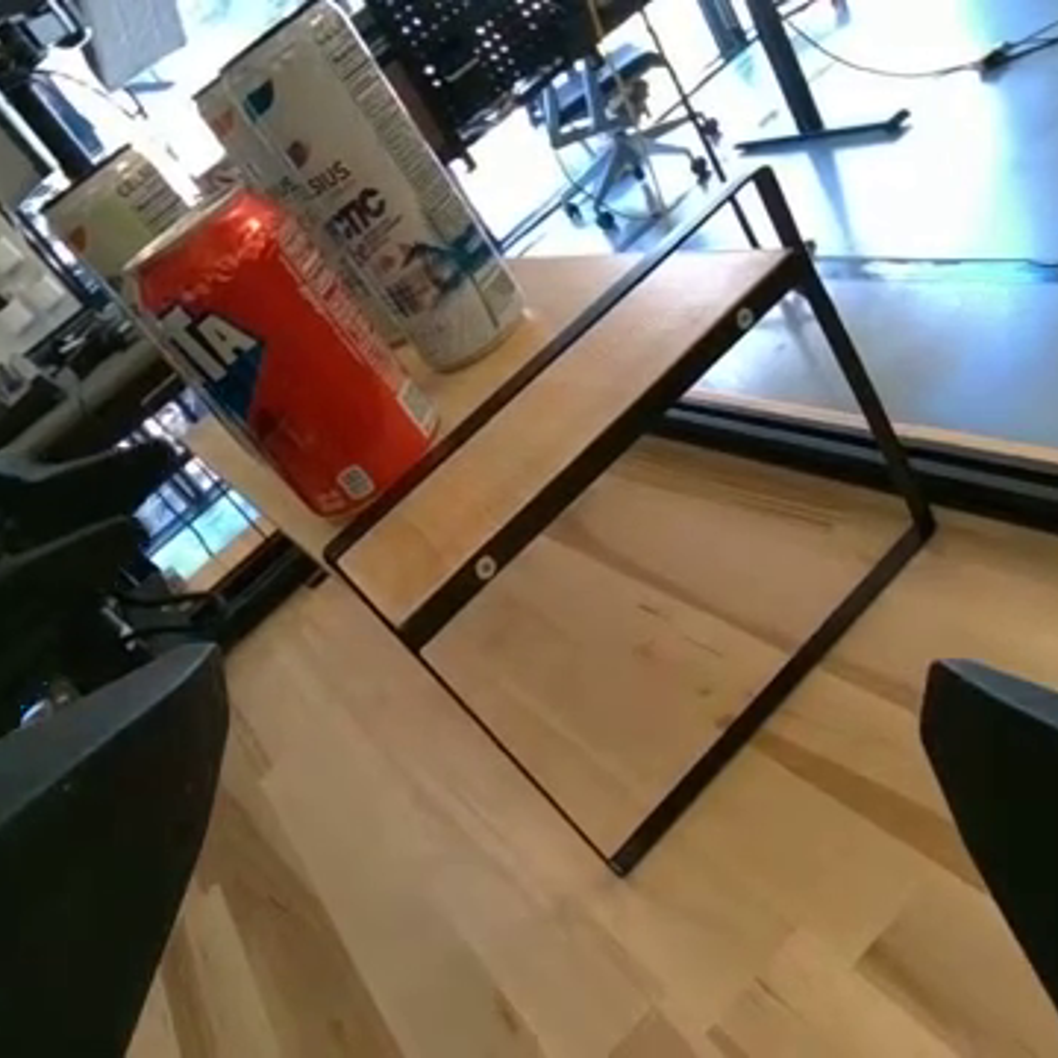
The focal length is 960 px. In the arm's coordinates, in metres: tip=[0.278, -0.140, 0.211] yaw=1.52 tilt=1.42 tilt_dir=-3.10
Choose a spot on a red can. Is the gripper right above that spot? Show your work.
Red can: at (271, 342)
Going straight down, the gripper lands: below the picture
Offset right in the picture ≈ -0.101 m
Offset up in the picture ≈ 0.238 m
Picture right, in the arm's axes = (cos(yaw), sin(yaw)) = (cos(1.52), sin(1.52)) = (0.051, 0.999)
Picture up, in the arm's axes = (-sin(yaw), cos(yaw)) = (-0.999, 0.051)
Move = offset right × picture right + offset up × picture up = -0.101 × (0.051, 0.999) + 0.238 × (-0.999, 0.051) = (-0.243, -0.089) m
Goal = tip + move = (0.278, -0.140) + (-0.243, -0.089) = (0.035, -0.229) m
Length of the move = √((-0.243)² + (-0.089)²) = 0.259 m
Lined up (within 0.02 m)? 0.259 ≥ 0.02, so no
